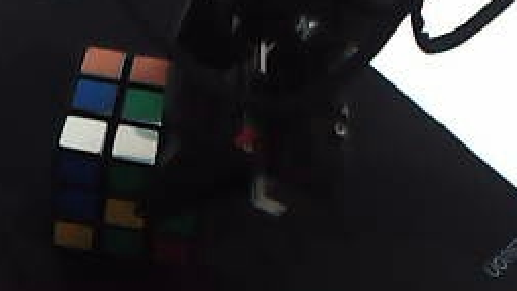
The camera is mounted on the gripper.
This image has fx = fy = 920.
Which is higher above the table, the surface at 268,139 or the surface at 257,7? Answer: The surface at 257,7
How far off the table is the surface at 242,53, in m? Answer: 0.126 metres
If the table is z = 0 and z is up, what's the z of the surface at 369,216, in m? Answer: 0.000 metres
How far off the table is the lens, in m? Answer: 0.325 metres
